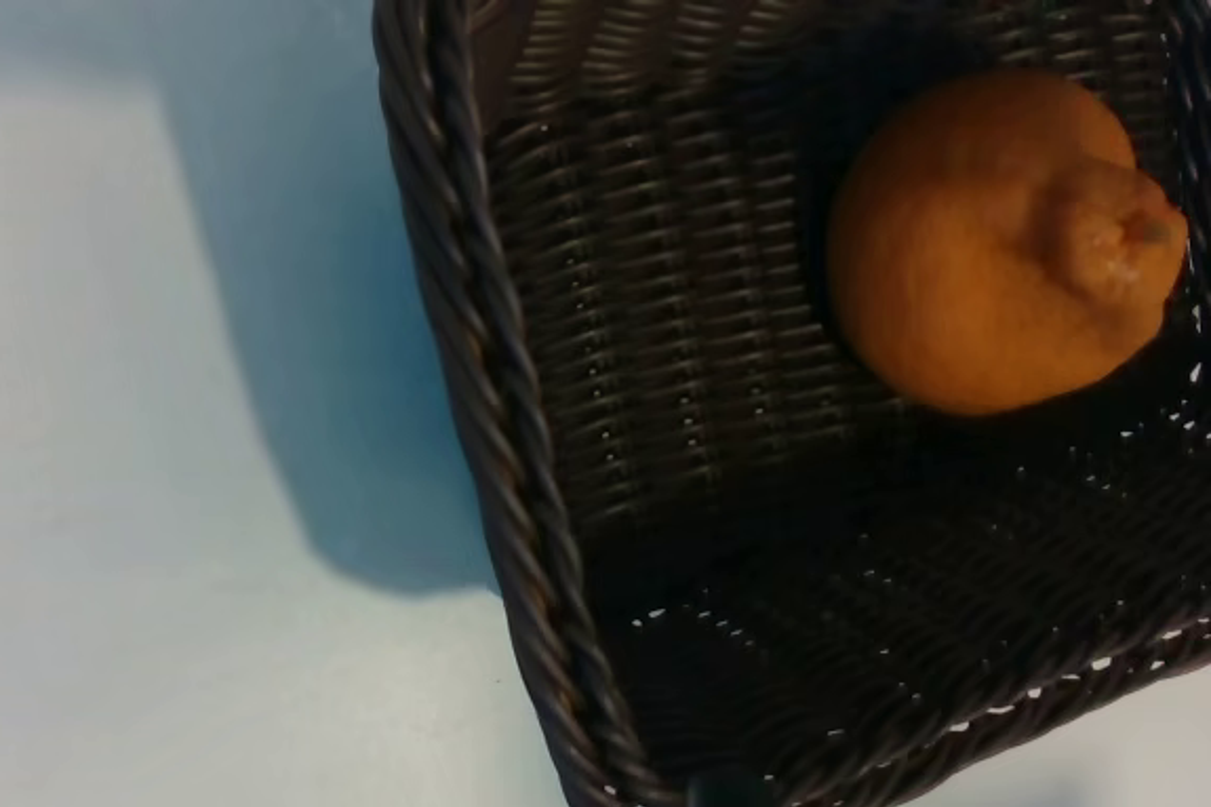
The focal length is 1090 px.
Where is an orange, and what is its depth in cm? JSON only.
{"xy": [1003, 241], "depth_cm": 27.4}
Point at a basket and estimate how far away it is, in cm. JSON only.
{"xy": [493, 422], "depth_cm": 21.0}
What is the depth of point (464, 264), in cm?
20.2
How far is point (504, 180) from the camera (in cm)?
28.1
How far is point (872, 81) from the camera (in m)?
0.316
